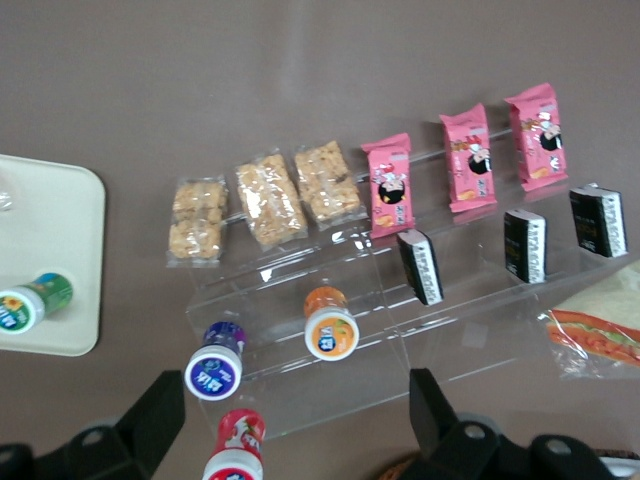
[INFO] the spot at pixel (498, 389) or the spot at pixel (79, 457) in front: The spot at pixel (79, 457)
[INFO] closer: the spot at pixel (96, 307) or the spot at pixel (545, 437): The spot at pixel (545, 437)
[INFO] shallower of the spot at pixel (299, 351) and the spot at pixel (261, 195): The spot at pixel (261, 195)
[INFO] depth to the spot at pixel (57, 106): 48 cm
